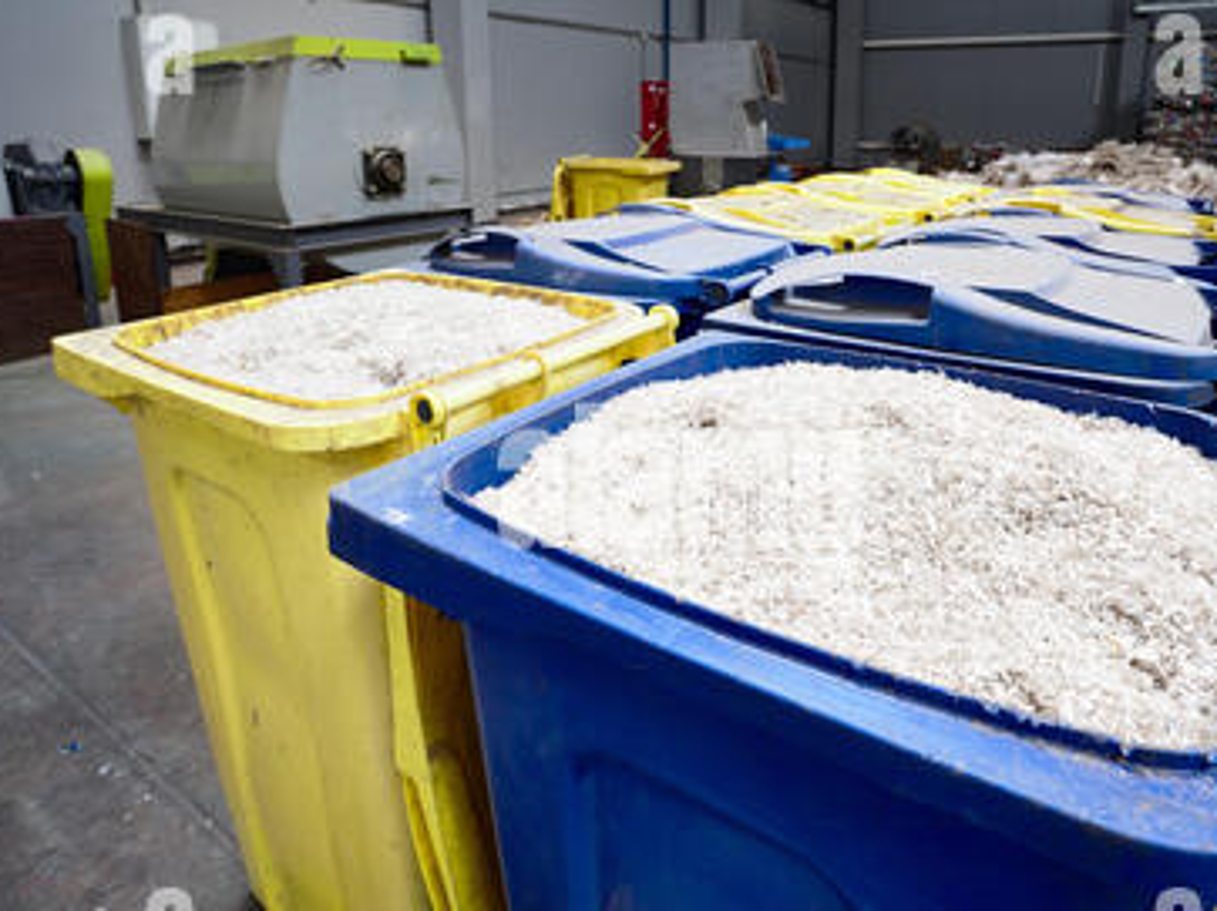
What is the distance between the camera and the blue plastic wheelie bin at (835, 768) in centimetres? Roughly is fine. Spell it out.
Sixty-four centimetres

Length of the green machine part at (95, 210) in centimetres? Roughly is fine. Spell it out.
Fifty-seven centimetres

